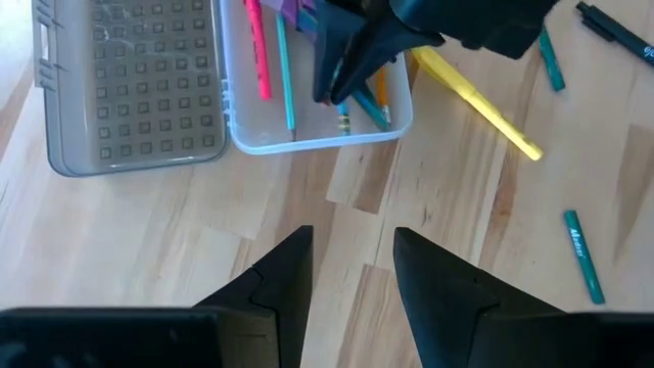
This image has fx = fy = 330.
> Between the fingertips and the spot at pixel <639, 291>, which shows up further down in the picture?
The spot at pixel <639, 291>.
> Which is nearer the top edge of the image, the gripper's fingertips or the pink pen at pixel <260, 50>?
The pink pen at pixel <260, 50>.
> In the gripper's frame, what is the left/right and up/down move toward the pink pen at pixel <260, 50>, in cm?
6.7 centimetres left, 6.8 centimetres up.
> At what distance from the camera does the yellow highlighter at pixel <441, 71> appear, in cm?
~26.5 centimetres.
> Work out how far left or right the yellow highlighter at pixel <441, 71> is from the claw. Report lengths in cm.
8.0 centimetres right.
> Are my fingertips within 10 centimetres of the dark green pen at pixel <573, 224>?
No.
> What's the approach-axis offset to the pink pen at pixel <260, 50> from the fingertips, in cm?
~19.1 centimetres.
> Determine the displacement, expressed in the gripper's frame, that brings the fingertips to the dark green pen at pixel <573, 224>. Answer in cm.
18.3 centimetres right, 6.1 centimetres down, 13.8 centimetres forward.
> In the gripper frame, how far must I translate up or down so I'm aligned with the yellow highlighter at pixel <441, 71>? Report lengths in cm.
5.2 centimetres up.
